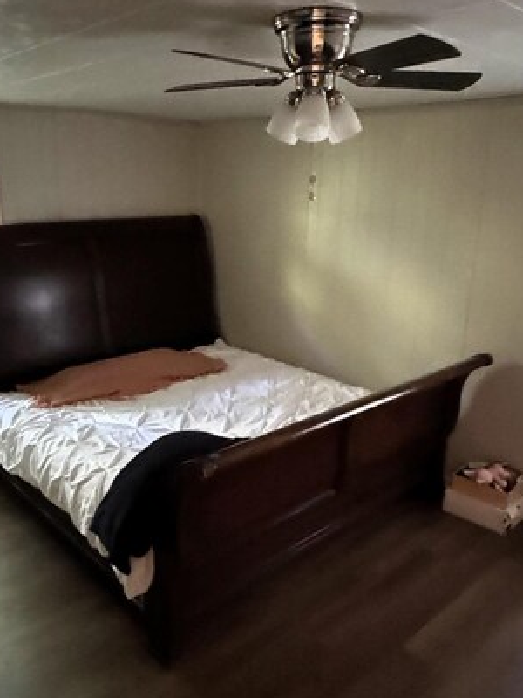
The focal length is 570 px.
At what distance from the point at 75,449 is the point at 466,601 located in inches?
76.7

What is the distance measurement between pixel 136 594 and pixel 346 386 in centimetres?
196

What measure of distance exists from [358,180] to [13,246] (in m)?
2.30

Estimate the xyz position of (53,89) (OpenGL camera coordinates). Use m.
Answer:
(-1.15, 1.42, -3.12)

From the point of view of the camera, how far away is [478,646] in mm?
2417

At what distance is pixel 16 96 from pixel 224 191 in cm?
175

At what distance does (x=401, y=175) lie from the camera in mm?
3607

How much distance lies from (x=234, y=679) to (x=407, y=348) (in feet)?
7.52

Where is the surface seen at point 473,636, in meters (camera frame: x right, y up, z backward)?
(0.90, -1.23, -2.47)

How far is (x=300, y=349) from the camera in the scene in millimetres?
4394

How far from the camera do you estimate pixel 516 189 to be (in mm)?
3182

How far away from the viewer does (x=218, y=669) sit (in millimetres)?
2213

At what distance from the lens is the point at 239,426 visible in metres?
3.08

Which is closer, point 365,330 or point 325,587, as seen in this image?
point 325,587

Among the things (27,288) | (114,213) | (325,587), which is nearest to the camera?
(325,587)

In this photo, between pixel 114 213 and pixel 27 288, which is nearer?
pixel 27 288

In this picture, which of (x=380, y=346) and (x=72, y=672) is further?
(x=380, y=346)

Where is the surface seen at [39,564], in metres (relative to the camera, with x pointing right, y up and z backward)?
(-1.11, -1.07, -2.76)

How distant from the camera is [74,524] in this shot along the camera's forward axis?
2.53m

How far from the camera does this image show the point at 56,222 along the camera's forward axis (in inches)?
155

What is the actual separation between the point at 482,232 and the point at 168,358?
2121 millimetres

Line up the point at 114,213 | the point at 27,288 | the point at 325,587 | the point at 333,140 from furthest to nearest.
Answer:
1. the point at 114,213
2. the point at 27,288
3. the point at 325,587
4. the point at 333,140

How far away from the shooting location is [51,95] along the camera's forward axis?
330cm
